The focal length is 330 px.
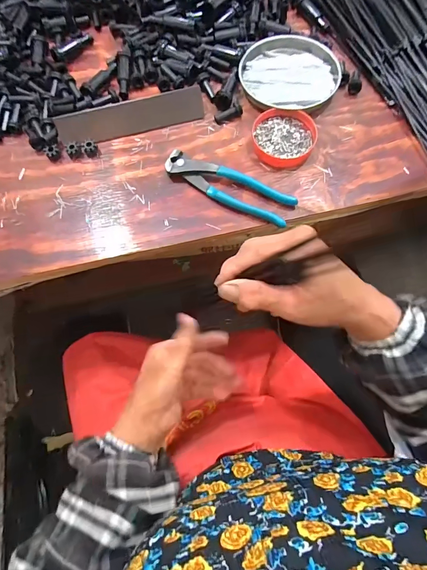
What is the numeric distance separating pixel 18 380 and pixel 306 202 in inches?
45.44

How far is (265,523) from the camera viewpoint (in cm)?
21.2

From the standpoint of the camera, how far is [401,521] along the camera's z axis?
0.202 metres

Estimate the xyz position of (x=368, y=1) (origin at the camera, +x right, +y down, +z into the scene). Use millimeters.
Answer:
(226, -414, 478)

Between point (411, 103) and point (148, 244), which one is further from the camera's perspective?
point (411, 103)

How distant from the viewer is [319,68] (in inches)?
18.05

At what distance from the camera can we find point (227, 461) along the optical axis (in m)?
0.330

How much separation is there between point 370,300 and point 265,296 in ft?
0.284

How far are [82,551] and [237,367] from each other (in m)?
0.393

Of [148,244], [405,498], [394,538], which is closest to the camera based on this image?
[394,538]

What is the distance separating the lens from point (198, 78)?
17.71 inches

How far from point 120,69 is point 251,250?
37.1cm

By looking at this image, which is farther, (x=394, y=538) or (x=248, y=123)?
(x=248, y=123)

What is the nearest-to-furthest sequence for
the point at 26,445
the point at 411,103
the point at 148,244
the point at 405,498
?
the point at 405,498 < the point at 148,244 < the point at 411,103 < the point at 26,445

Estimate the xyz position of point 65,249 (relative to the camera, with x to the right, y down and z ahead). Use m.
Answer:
(-0.176, -0.042, 0.388)

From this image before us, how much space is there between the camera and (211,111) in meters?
0.451

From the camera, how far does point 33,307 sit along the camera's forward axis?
1.135 m

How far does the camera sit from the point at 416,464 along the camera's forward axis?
247mm

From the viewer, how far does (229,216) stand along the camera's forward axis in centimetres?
39.2

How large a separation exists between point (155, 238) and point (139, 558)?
0.968 ft

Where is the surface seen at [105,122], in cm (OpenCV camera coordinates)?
(-14.2, -21.3, 43.0)

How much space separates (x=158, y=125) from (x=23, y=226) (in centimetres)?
22.0

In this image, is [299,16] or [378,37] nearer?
[378,37]
